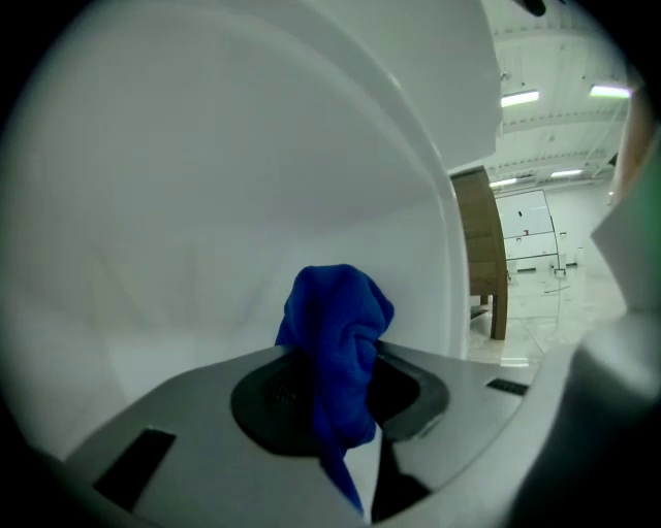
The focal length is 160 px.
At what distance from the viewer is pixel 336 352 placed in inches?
2.84

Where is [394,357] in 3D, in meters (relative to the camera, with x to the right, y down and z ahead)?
(0.030, 0.046, 0.067)

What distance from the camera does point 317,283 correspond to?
0.090 metres

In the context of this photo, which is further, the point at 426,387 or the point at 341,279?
the point at 341,279

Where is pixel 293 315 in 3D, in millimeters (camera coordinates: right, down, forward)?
(-21, 29, 84)

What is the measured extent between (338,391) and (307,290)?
5.8 cm

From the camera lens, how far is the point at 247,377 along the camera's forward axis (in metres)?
0.046

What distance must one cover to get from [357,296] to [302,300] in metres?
0.031

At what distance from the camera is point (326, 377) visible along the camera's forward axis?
71 mm

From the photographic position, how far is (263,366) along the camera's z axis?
0.186ft

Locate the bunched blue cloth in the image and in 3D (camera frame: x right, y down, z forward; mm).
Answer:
(337, 305), at (3, 23, 83)

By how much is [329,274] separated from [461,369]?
0.079 metres

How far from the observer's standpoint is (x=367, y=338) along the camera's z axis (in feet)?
0.262

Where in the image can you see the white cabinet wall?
(208, 206)

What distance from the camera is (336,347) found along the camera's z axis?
0.073m

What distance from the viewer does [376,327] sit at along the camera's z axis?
8.4 cm

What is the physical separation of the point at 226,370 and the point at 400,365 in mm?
73

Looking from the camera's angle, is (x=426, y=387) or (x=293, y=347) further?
(x=293, y=347)
